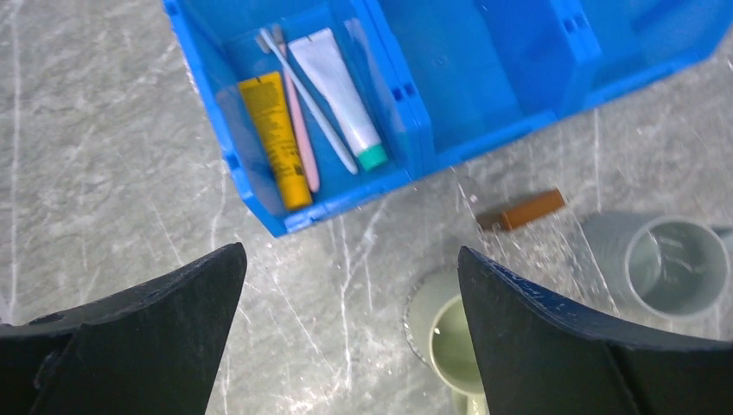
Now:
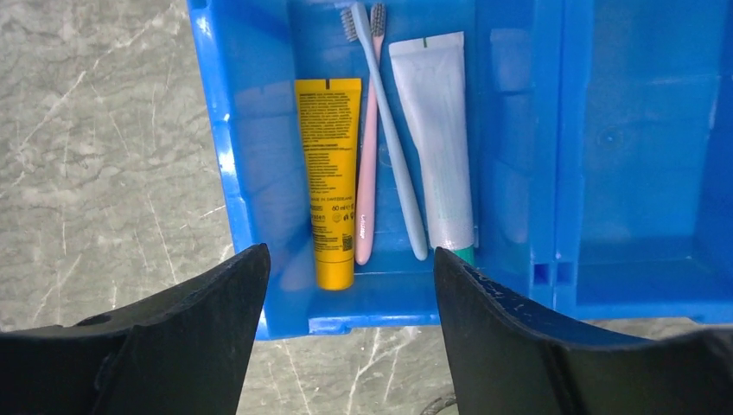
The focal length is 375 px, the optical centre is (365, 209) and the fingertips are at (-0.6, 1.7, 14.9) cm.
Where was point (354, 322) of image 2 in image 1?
[317, 215]
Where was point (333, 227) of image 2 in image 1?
[285, 161]
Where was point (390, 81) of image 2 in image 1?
[296, 67]
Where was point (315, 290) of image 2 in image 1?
[285, 210]
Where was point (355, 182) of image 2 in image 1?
[292, 130]
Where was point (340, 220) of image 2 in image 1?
[289, 155]
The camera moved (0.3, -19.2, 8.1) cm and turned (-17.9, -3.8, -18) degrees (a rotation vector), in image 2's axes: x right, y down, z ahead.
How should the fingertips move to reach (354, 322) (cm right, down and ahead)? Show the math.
Match in image 1: (317, 215)
Lens distortion: small
Corrected for the turn = (317, 215) rotated by (17.9, 3.8, 18) degrees = (360, 85)
Parallax in y = 85 - 322 = -237 px
Pixels from centre = 85 - 209 = -124 px
Depth = (focal length * move down - pixels from centre * move ahead) / parallax = (375 * (-19.2) - (-124) * 8.1) / (-237) = (-7200 - (-1004.4)) / (-237) = -6195.6 / (-237) = 26.1 cm
Right of the camera = (x - centre x) * depth / focal length = (354 - 365) * 26.1 / 375 = -0.8 cm
Down from the camera = (y - centre y) * depth / focal length = (322 - 209) * 26.1 / 375 = 7.9 cm
Offset = (right, down, depth) - fingertips = (-0.8, 7.9, 26.1) - (-0.6, 1.7, 14.9) = (-0.2, 6.2, 11.2) cm
Between the fingers? no
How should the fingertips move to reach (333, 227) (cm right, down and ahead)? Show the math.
Match in image 1: (285, 161)
Lens distortion: small
Corrected for the turn = (285, 161) rotated by (17.9, 3.8, 18) degrees = (343, 14)
Parallax in y = 14 - 227 = -213 px
Pixels from centre = 14 - 209 = -195 px
Depth = (focal length * move down - pixels from centre * move ahead) / parallax = (375 * (-19.2) - (-195) * 8.1) / (-213) = (-7200 - (-1579.5)) / (-213) = -5620.5 / (-213) = 26.4 cm
Right of the camera = (x - centre x) * depth / focal length = (333 - 365) * 26.4 / 375 = -2.3 cm
Down from the camera = (y - centre y) * depth / focal length = (227 - 209) * 26.4 / 375 = 1.3 cm
Offset = (right, down, depth) - fingertips = (-2.3, 1.3, 26.4) - (-0.6, 1.7, 14.9) = (-1.7, -0.4, 11.5) cm
Between the fingers? no
